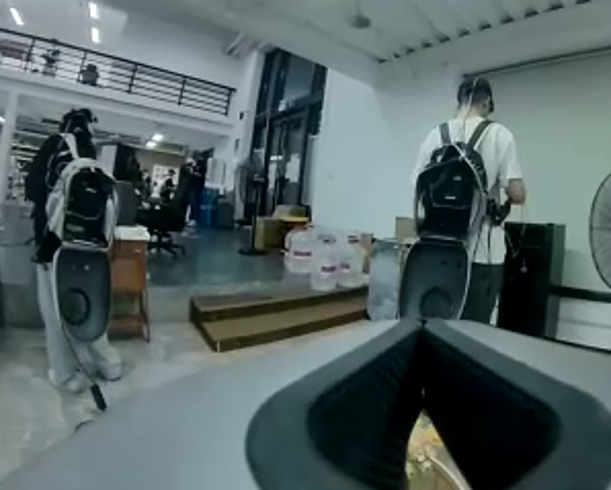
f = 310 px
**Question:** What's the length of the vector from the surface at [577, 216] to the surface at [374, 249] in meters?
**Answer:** 1.82

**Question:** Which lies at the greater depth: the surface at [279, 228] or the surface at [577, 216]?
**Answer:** surface at [279, 228]

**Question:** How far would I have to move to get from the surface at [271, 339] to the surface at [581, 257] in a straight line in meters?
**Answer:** 2.55

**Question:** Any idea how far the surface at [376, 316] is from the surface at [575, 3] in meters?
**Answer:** 3.33

